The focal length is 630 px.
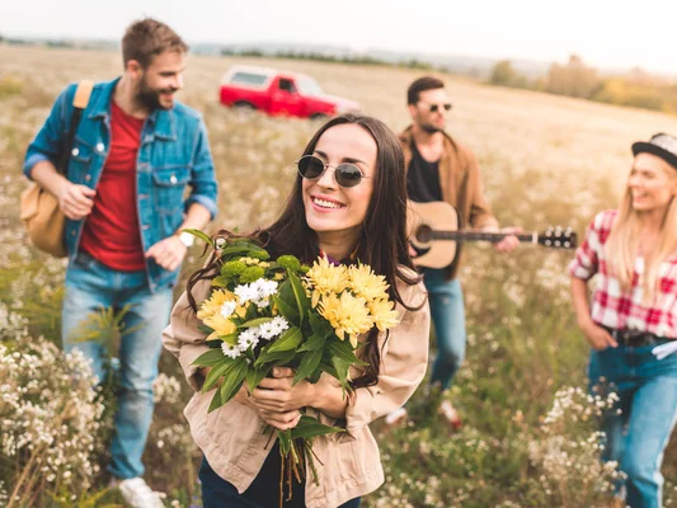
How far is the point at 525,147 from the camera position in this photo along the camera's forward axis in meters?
19.1

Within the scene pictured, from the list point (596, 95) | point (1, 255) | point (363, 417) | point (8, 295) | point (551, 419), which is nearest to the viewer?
point (363, 417)

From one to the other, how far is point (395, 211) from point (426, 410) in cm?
317

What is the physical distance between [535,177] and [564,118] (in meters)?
16.5

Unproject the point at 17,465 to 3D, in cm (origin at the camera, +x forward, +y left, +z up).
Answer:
(300, 152, -100)

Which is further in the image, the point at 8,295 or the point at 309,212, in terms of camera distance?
the point at 8,295

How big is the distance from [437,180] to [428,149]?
27 centimetres

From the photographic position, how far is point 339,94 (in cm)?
2843

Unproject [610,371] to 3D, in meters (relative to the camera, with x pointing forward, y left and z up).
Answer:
(3.68, -1.60, -0.69)

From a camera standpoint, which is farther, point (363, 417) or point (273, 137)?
point (273, 137)

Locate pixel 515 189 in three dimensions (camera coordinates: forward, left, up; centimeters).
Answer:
(1195, -337, 123)

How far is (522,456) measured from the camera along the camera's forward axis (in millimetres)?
4549

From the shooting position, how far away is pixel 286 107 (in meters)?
20.8

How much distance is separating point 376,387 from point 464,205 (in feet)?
9.62

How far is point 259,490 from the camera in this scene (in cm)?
225

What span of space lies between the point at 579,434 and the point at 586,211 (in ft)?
23.6

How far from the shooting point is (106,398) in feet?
12.2

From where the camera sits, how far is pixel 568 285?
6797 mm

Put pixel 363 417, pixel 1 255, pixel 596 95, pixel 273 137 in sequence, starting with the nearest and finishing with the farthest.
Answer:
pixel 363 417 < pixel 1 255 < pixel 273 137 < pixel 596 95

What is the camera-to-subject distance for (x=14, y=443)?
3182 millimetres

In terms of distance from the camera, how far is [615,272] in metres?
3.60

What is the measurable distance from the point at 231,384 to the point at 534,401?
12.9 ft
